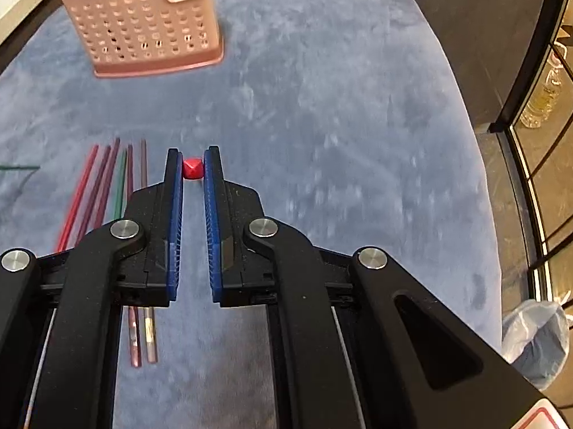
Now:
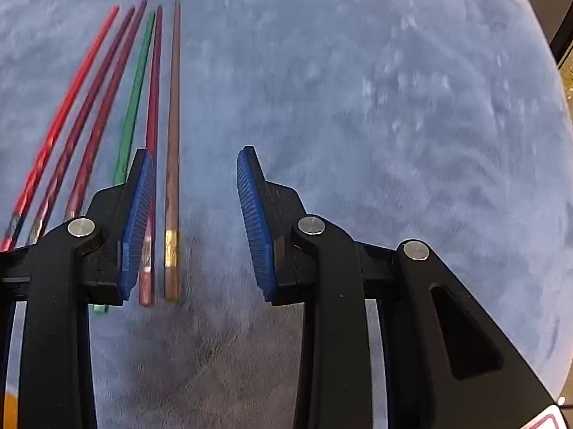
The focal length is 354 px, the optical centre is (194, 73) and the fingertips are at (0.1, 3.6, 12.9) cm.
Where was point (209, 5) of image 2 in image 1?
[168, 141]
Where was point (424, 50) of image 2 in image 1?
[342, 164]
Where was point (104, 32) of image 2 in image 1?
[89, 168]
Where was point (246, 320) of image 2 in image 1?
[203, 374]
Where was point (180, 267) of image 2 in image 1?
[156, 342]
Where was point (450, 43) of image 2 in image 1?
[368, 153]
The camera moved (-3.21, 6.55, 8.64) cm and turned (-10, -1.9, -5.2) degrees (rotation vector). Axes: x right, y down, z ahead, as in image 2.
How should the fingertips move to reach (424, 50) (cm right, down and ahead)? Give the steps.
In image 1: (342, 164)
Lens distortion: too large to triangulate
Depth ≈ 23.5 cm
Right of the camera ≈ 18.0 cm
Down from the camera ≈ -1.8 cm
Offset = (right, down, depth) − fingertips = (18.0, -1.8, 23.5) − (0.1, 3.6, 12.9) = (17.9, -5.4, 10.6) cm
If I closed now, would that point be between the fingertips? no
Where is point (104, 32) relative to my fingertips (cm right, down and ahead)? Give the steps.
In image 1: (89, 168)
Lens distortion: too large to triangulate
Depth ≈ 30.1 cm
Right of the camera ≈ -7.8 cm
Down from the camera ≈ -3.6 cm
Offset = (right, down, depth) − fingertips = (-7.8, -3.6, 30.1) − (0.1, 3.6, 12.9) = (-7.9, -7.2, 17.2) cm
If I closed now, would that point be between the fingertips? no
